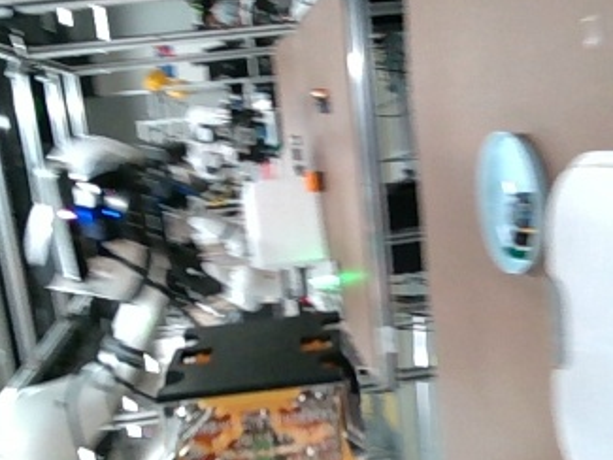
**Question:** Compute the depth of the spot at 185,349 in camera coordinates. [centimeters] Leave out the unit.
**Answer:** 15.5

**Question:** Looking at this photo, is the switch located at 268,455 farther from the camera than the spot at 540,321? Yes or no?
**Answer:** no

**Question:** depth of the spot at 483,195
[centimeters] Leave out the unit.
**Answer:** 102.0

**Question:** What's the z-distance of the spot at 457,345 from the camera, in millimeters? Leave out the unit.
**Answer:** 1301

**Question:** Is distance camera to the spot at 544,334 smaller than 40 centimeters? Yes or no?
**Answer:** no

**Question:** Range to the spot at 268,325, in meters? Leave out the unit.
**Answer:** 0.164

